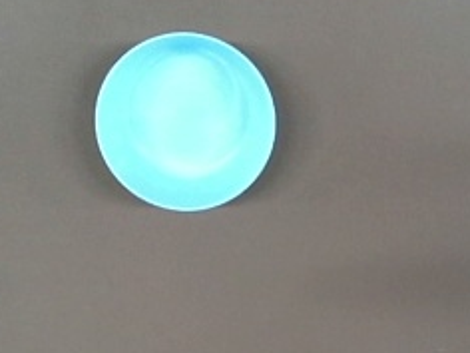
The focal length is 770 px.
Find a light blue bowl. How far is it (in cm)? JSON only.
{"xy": [186, 118], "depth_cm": 55.5}
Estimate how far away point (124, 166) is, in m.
0.534
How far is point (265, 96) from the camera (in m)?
0.515
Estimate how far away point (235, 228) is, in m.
0.584
